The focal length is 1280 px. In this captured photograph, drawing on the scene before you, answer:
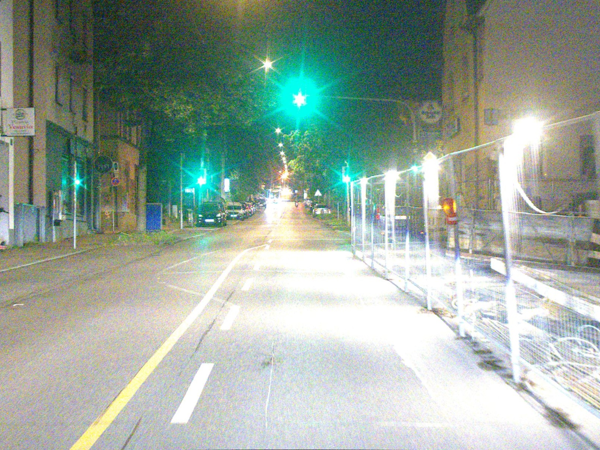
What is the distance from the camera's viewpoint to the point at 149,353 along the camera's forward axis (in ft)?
42.0

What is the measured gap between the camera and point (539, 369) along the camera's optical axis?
394 inches

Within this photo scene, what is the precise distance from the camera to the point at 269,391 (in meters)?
10.2

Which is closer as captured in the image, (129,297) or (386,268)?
(129,297)

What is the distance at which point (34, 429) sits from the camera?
8.78m

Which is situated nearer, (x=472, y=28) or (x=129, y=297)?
(x=129, y=297)

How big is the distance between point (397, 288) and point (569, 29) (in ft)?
75.0

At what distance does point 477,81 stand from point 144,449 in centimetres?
4154

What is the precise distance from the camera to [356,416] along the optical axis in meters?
9.29

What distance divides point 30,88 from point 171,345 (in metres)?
32.4

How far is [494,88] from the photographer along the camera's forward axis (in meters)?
43.4

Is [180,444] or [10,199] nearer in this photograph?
[180,444]

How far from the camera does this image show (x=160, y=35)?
43.2m

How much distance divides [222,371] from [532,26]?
33.2m

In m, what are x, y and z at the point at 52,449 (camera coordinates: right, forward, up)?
(-1.54, 7.99, -1.39)

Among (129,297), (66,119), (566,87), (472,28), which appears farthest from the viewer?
(472,28)

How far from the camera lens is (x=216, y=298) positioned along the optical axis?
19665 millimetres

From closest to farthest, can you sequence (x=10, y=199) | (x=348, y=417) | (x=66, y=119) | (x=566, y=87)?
(x=348, y=417) < (x=10, y=199) < (x=566, y=87) < (x=66, y=119)

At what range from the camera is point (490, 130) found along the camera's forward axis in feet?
145

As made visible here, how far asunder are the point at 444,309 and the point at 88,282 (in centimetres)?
918

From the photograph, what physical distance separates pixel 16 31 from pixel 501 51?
1580 cm

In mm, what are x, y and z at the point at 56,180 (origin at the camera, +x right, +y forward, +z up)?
(-8422, 44353, 1526)

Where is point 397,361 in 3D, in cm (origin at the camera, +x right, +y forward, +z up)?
(93, 1231, -129)
